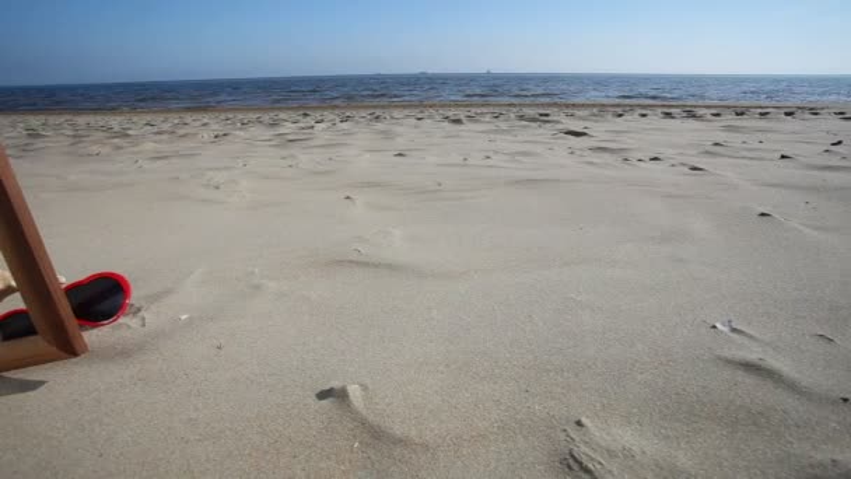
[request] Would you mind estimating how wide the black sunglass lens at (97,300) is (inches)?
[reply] 1.9in
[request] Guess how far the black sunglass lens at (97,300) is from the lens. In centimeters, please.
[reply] 46.8cm
